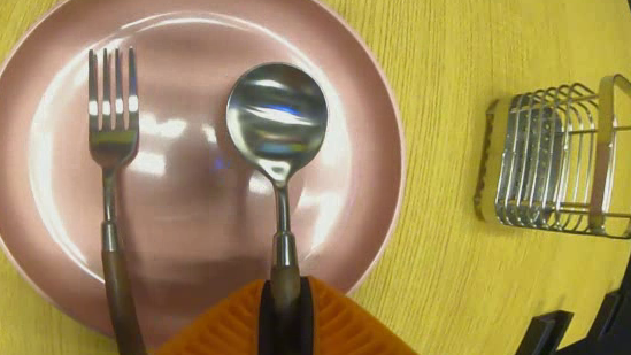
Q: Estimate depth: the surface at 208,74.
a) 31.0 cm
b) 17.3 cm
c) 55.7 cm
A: b
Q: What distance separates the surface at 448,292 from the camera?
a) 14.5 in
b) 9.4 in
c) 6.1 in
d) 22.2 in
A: b
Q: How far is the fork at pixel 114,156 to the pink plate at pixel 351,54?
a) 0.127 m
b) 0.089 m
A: a
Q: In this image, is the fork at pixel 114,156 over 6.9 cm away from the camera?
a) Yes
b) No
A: a
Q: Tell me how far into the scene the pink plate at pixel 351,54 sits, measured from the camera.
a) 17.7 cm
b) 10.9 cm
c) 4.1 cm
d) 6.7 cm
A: a
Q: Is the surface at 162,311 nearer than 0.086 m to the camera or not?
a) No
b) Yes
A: a
